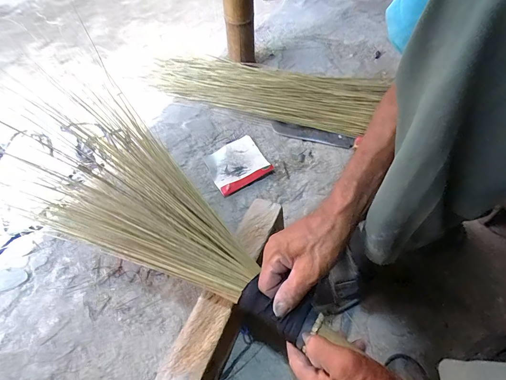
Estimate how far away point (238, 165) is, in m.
0.652
